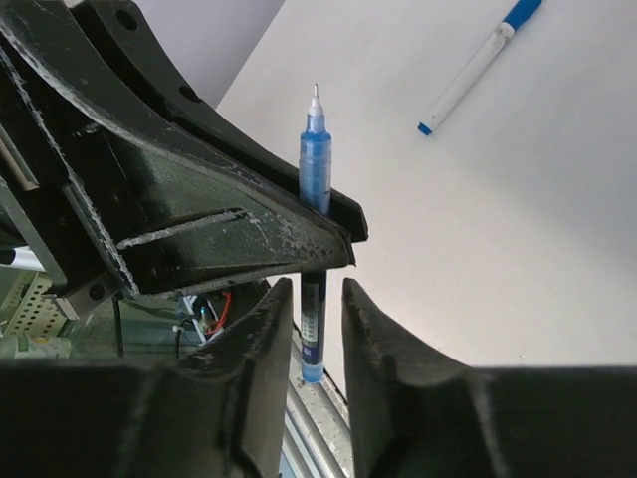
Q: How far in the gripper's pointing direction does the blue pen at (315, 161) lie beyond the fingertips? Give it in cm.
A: 1.0
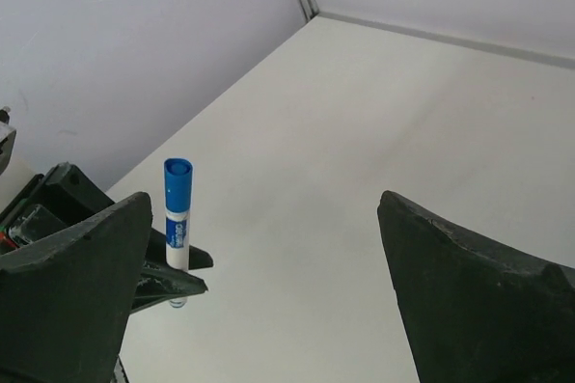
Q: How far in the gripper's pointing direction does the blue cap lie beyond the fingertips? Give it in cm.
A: 4.4
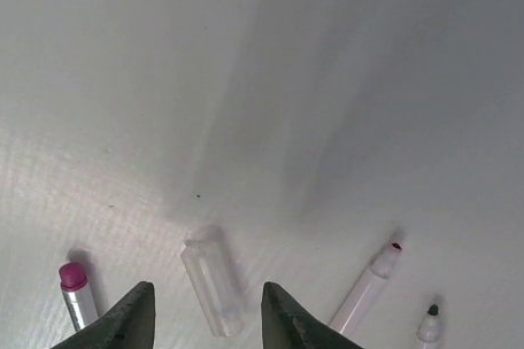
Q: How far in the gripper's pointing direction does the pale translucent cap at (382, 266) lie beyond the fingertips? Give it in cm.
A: 1.6
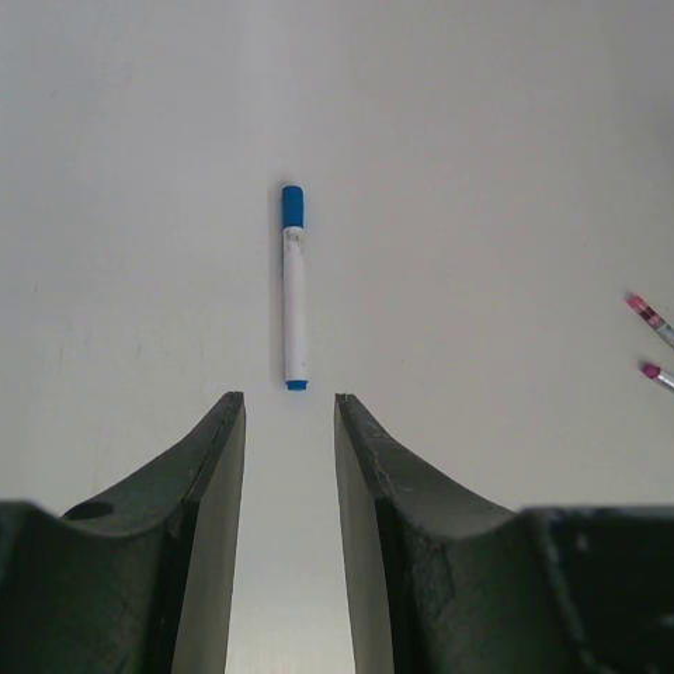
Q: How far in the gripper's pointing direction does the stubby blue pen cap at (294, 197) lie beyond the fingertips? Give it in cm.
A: 24.2
